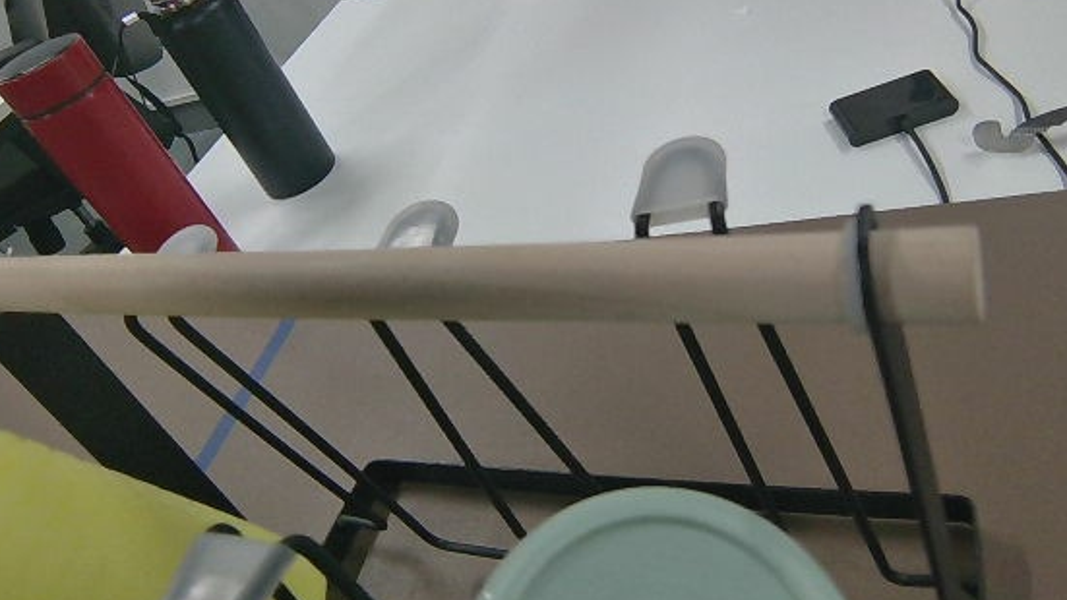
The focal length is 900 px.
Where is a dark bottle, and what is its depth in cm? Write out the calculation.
Position in the image: (204, 26)
Opposite edges: (198, 92), (266, 48)
Size in pixels = √((266 − 198)² + (92 − 48)²) = 81 px
Real size ≈ 6.7 cm
Distance from the camera = focal length × real size / size in pixels = 900 × 6.7 / 81 = 74.4 cm
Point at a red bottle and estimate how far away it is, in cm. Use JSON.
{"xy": [57, 86], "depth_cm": 59.7}
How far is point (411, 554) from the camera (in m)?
0.334
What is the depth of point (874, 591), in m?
0.265
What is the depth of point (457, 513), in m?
0.347
